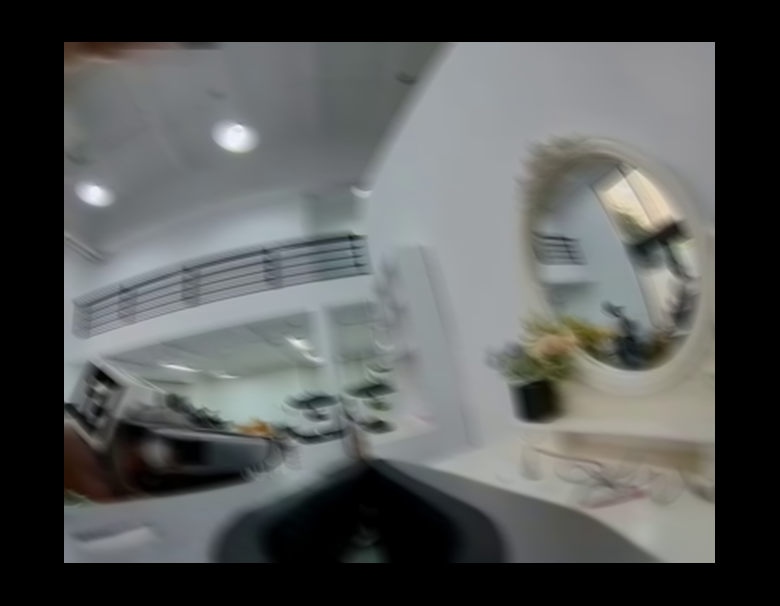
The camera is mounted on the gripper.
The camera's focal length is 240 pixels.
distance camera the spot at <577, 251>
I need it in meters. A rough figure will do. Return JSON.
{"answer_m": 0.6}
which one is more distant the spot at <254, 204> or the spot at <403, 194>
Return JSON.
{"answer": "spot at <254, 204>"}
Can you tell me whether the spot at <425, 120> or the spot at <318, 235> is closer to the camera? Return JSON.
{"answer": "spot at <425, 120>"}
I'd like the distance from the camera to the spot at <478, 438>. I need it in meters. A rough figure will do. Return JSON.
{"answer_m": 1.2}
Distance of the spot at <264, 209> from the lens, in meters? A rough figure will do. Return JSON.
{"answer_m": 4.4}
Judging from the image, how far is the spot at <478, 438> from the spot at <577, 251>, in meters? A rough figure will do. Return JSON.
{"answer_m": 1.1}
